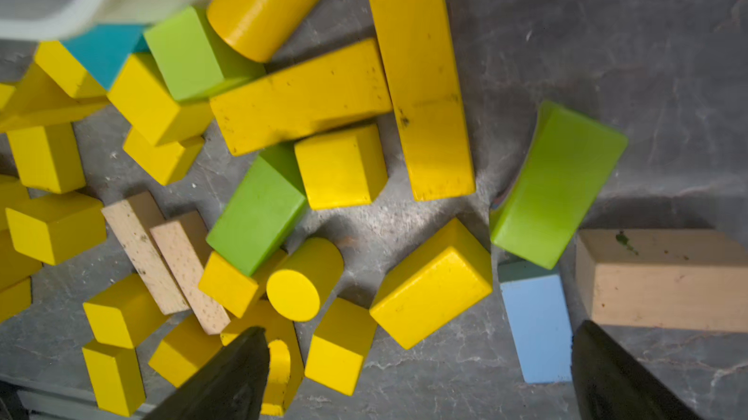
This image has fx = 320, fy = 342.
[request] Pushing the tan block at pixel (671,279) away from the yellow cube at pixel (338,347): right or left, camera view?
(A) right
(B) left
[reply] A
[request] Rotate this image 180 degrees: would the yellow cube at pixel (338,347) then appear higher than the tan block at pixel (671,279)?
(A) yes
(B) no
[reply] A
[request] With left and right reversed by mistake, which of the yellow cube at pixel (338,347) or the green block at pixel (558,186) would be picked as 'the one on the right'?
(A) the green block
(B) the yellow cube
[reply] B
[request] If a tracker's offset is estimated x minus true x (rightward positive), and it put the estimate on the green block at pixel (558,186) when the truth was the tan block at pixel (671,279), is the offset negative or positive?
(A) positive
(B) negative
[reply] B
